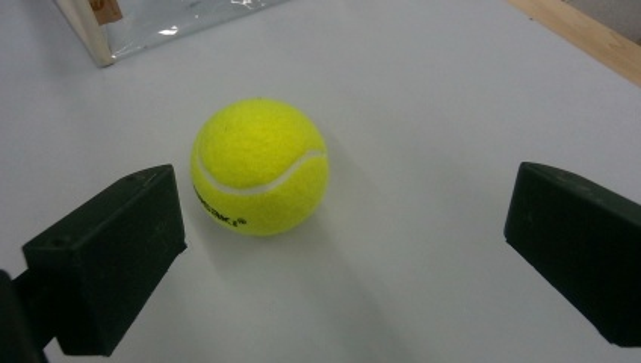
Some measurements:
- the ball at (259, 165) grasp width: 62 mm
